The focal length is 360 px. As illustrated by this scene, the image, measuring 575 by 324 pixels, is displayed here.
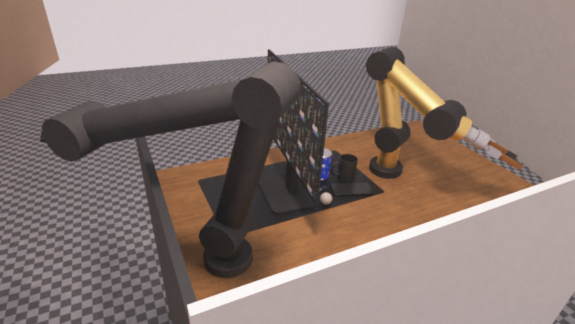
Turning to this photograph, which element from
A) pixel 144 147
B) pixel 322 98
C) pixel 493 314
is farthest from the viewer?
pixel 493 314

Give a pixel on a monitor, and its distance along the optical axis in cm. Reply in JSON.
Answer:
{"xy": [298, 152], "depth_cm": 114.3}

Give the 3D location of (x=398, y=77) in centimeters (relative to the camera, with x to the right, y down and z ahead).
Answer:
(38.4, -29.1, 125.3)

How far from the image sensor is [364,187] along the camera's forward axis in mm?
1388

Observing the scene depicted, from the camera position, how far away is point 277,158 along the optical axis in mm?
1560

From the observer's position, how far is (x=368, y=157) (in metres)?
1.599

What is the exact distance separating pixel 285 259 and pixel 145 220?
1.639 meters

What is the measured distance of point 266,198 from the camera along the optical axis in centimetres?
130.1

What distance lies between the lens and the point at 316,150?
1.000 m

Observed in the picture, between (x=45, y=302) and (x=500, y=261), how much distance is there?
2.053 m

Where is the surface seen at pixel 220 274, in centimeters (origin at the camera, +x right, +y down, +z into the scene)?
(-18.3, 30.5, 98.8)

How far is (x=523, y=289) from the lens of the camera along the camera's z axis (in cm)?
113.1

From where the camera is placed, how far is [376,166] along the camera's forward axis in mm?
1470

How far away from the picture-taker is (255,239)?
1.133 metres

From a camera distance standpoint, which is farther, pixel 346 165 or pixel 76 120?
pixel 346 165

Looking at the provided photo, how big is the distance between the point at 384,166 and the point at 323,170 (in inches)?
10.19

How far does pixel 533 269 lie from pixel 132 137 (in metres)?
1.172

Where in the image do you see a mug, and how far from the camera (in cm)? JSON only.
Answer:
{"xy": [346, 168], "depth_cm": 139.2}

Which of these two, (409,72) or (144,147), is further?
(409,72)

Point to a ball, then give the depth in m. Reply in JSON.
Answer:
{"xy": [326, 198], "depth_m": 1.273}
